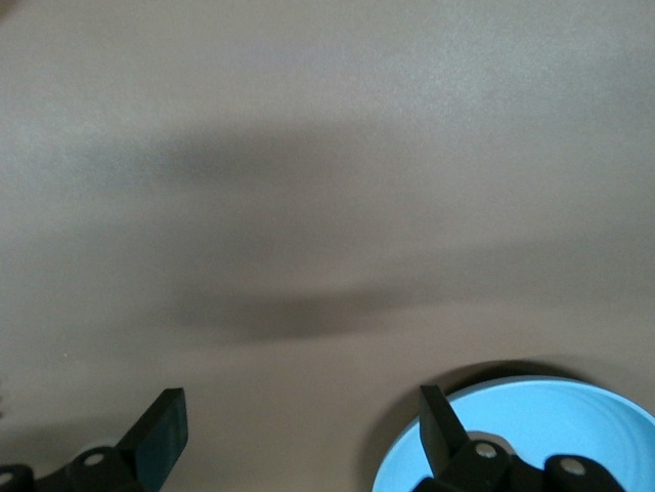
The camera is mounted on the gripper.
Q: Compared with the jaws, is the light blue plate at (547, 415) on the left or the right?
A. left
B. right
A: B. right
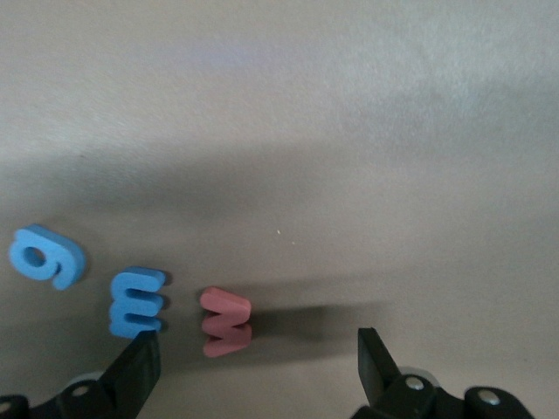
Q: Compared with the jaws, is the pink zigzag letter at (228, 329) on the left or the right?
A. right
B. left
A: B. left
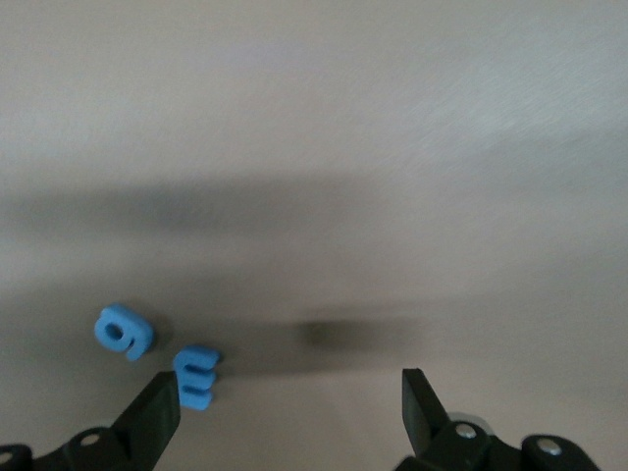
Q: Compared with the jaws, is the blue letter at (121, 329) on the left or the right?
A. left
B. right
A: A. left
